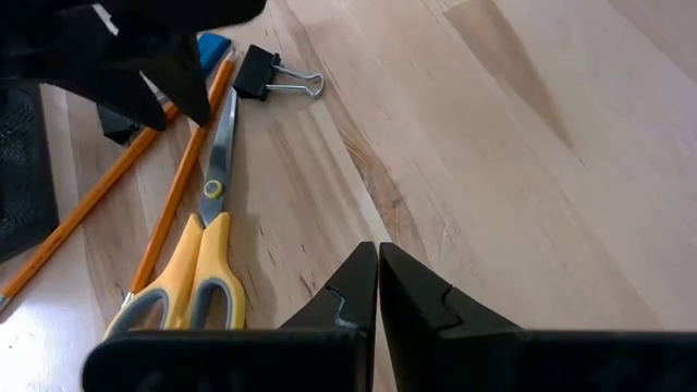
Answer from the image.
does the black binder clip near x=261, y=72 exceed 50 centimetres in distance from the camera no
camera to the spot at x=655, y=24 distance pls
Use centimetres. Maybe 18.7 centimetres.
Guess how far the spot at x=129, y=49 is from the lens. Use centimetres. Looks like 16.0 centimetres.
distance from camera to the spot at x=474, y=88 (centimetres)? It's about 19.4 centimetres away.
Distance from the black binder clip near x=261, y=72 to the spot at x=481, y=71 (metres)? I get 0.132 metres.
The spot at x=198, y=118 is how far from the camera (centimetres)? Approximately 21.2 centimetres.
